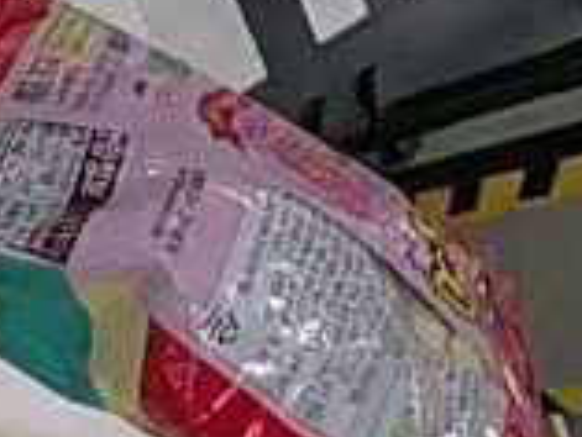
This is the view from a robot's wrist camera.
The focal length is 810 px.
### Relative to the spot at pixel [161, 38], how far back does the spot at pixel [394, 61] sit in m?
About 1.04 m

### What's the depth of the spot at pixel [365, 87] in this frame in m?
About 2.57 m

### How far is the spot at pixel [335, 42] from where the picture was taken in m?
About 2.46 m

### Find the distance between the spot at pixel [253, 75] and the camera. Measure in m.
About 2.05 m

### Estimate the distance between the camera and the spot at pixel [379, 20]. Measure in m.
About 2.77 m

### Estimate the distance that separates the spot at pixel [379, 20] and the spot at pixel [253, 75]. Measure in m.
About 0.87 m

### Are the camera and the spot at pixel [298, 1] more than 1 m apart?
Yep

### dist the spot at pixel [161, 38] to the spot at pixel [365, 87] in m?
About 0.96 m

